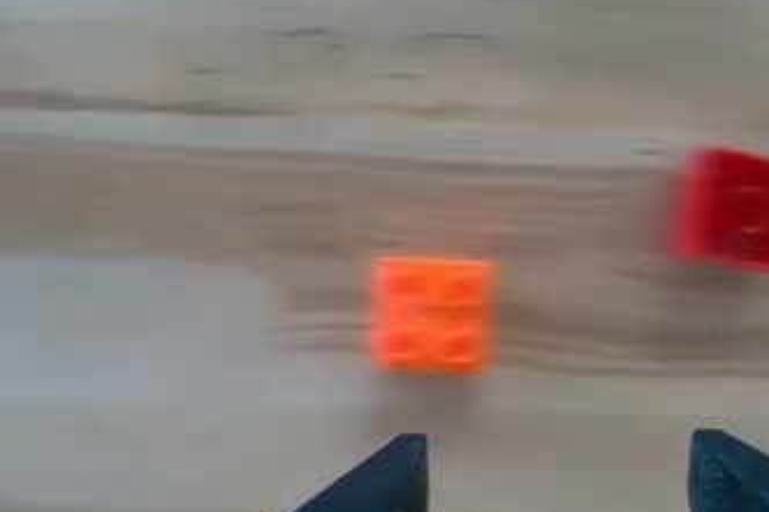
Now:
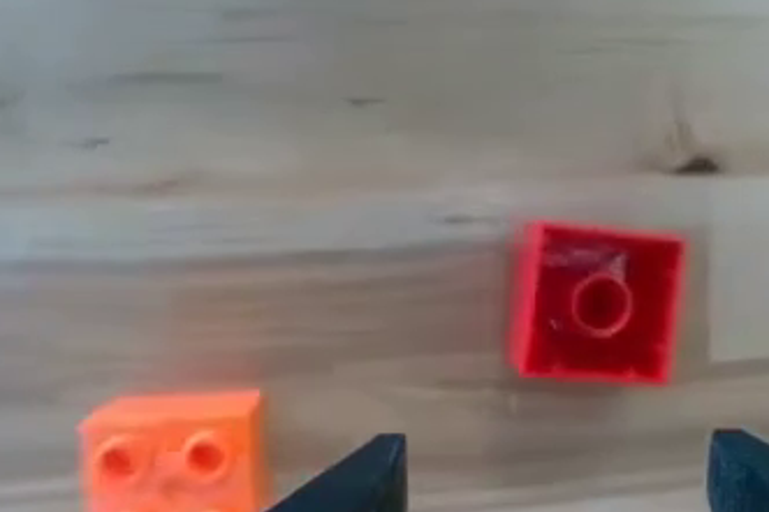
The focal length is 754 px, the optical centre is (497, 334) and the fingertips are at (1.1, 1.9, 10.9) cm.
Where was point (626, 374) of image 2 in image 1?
[766, 265]
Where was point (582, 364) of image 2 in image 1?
[732, 256]
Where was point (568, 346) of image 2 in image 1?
[721, 245]
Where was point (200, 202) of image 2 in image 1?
[468, 124]
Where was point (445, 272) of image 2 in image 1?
[635, 188]
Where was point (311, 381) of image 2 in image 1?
[531, 258]
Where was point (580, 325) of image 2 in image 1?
[731, 229]
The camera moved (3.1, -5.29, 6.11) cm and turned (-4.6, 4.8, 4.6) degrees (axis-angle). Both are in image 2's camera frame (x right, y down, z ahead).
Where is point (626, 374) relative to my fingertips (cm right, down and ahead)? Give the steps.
In image 1: (766, 265)
Lens distortion: small
With the camera's turn undone = (766, 265) rotated by (4.6, -4.8, -4.6) degrees = (691, 187)
Disparity in y = 187 - 374 = -187 px
Pixels from centre = 187 - 334 = -147 px
Depth = (focal length × move down - pixels from centre × move ahead) / disparity = (754 × (-5.29) - (-147) × 6.11) / (-187) = (-3988.66 - (-898.17)) / (-187) = -3090.49 / (-187) = 16.5 cm
Right of the camera = (x - centre x) × depth / focal length = (626 - 497) × 16.5 / 754 = 2.8 cm
Down from the camera = (y - centre y) × depth / focal length = (374 - 334) × 16.5 / 754 = 0.9 cm
Offset = (right, down, depth) - fingertips = (2.8, 0.9, 16.5) - (1.1, 1.9, 10.9) = (1.7, -1.0, 5.6) cm
Between the fingers? no
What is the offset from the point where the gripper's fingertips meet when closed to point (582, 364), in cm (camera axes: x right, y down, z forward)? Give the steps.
In image 1: (732, 256)
Lens distortion: small
With the camera's turn undone = (732, 256) rotated by (4.6, -4.8, -4.6) degrees = (658, 181)
Disparity in y = 181 - 364 = -183 px
Pixels from centre = 181 - 334 = -153 px
Depth = (focal length × move down - pixels from centre × move ahead) / disparity = (754 × (-5.29) - (-153) × 6.11) / (-183) = (-3988.66 - (-934.83)) / (-183) = -3053.83 / (-183) = 16.7 cm
Right of the camera = (x - centre x) × depth / focal length = (582 - 497) × 16.7 / 754 = 1.9 cm
Down from the camera = (y - centre y) × depth / focal length = (364 - 334) × 16.7 / 754 = 0.7 cm
Offset = (right, down, depth) - fingertips = (1.9, 0.7, 16.7) - (1.1, 1.9, 10.9) = (0.8, -1.2, 5.8) cm
Between the fingers? no
